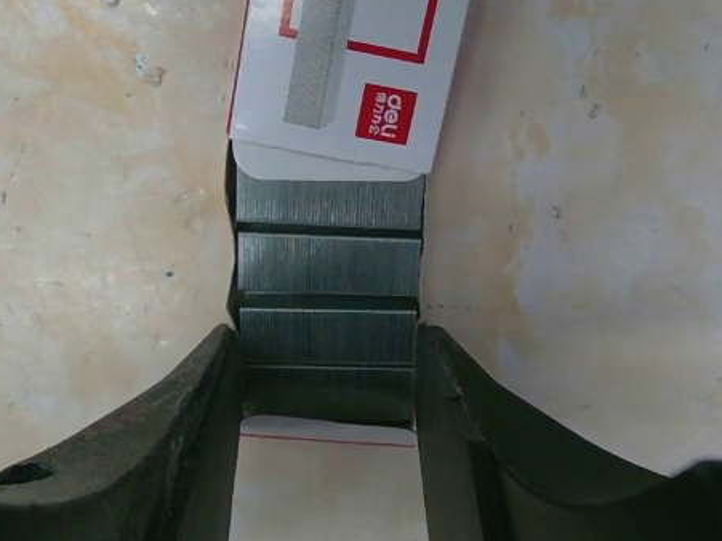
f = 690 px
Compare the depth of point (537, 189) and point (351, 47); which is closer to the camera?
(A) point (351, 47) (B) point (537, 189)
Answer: A
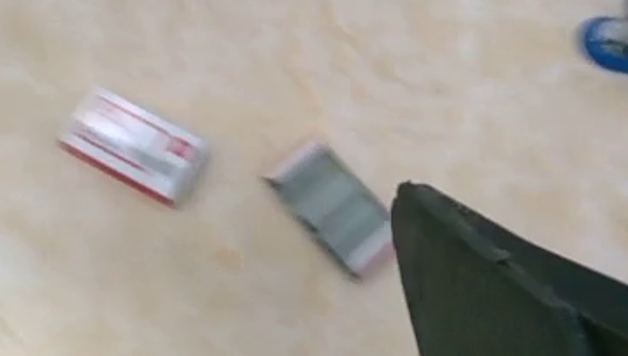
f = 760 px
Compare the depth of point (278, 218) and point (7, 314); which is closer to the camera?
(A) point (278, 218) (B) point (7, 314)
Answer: B
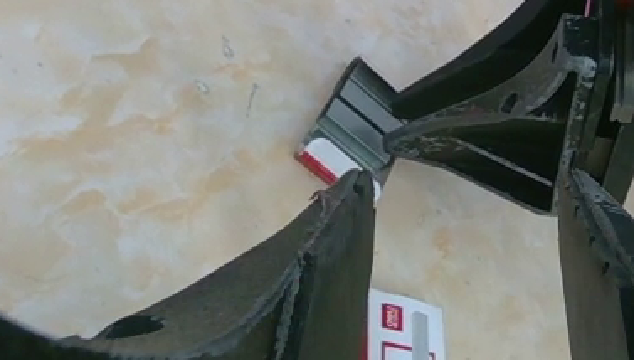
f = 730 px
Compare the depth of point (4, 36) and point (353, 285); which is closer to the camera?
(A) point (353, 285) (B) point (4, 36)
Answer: A
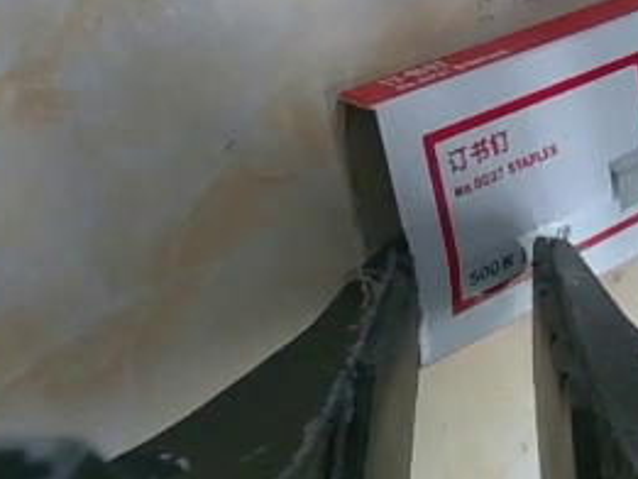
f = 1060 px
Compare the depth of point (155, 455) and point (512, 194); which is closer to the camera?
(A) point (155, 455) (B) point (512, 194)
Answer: A
